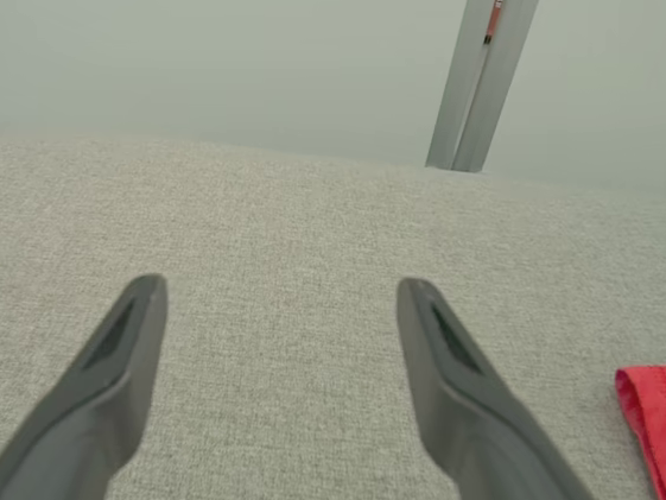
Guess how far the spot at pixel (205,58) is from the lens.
70.0 centimeters
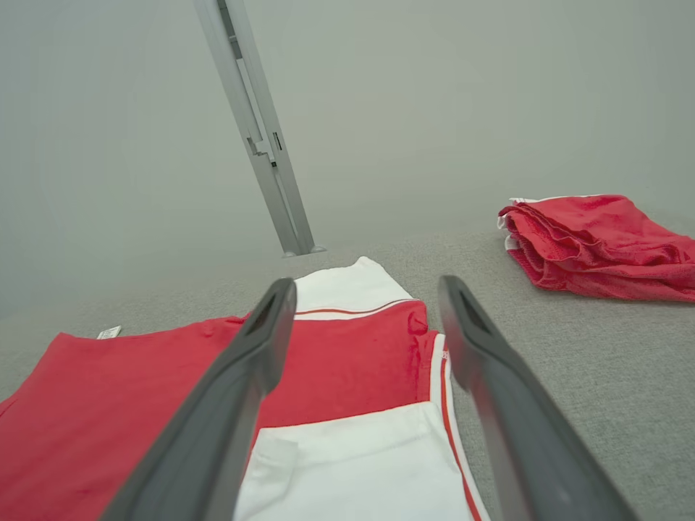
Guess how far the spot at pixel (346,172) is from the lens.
74.6 centimeters
